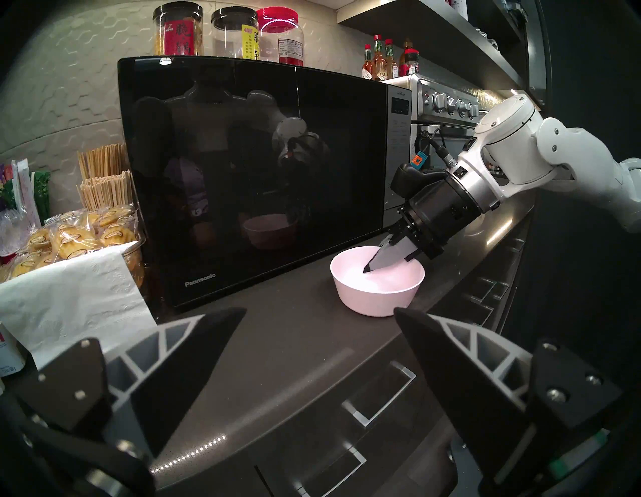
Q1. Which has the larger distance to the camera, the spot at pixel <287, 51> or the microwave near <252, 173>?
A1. spot at pixel <287, 51>

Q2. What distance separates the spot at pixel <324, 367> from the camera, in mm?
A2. 232

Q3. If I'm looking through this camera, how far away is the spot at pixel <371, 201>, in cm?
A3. 48.6

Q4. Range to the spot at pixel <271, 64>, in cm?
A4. 28.9

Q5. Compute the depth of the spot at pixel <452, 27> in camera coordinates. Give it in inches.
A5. 26.8

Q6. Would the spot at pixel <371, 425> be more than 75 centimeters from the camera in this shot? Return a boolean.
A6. False

